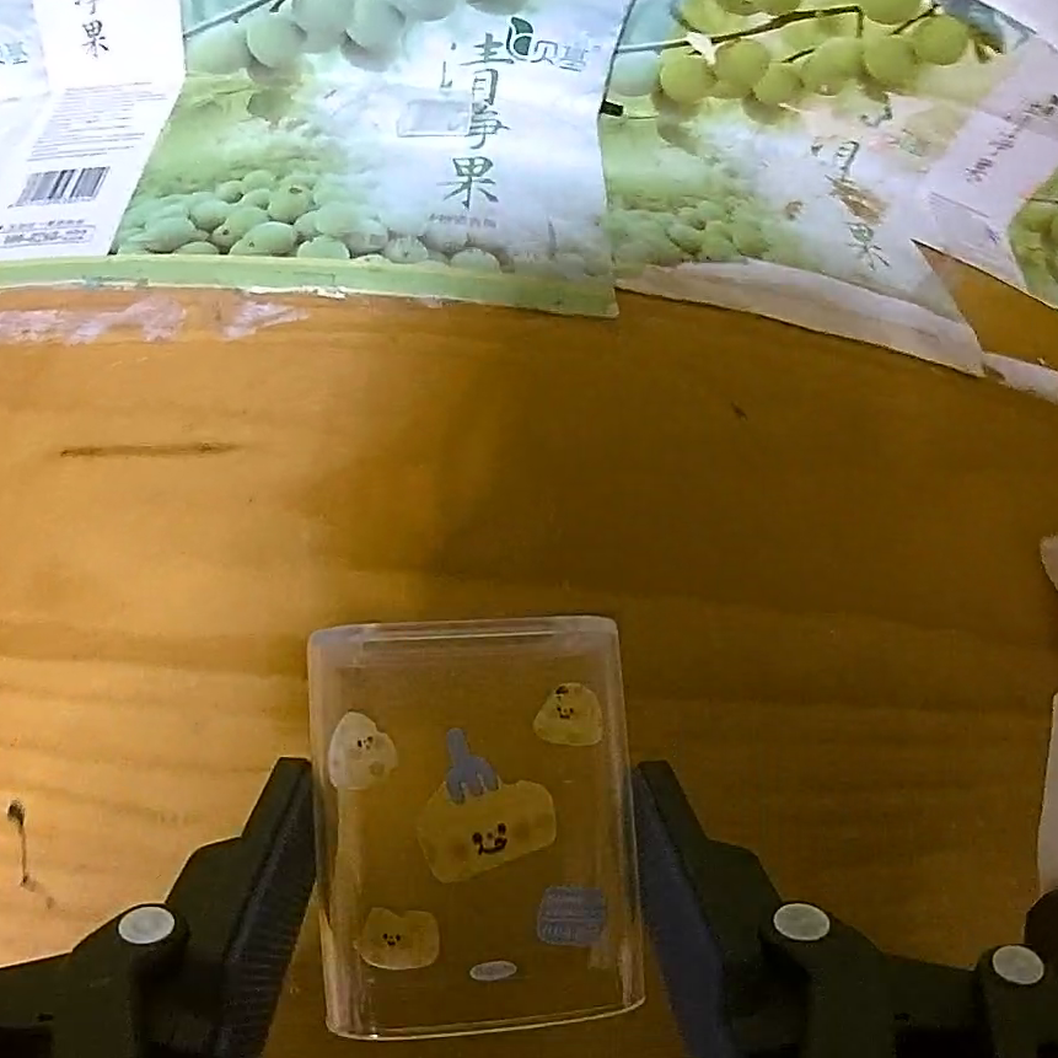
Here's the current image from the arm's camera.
Query: The translucent plastic box less wide than 11 centimeters? (Y/N)
Result: Y
Query: How far back from the lens is the translucent plastic box? (Unit: centimeters)
Result: Approx. 9.7 centimeters
